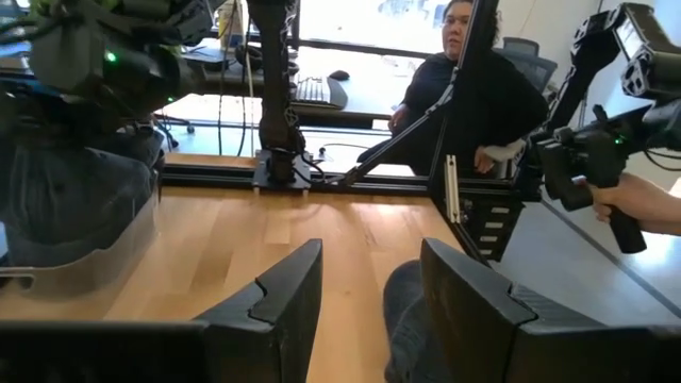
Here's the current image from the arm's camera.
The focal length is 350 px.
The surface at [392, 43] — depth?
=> 337.1 cm
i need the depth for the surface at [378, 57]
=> 341.2 cm
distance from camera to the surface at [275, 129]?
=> 69.3 cm
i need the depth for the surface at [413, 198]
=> 82.2 cm
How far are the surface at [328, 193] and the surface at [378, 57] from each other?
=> 297.5 cm
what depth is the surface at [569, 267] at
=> 214.6 cm
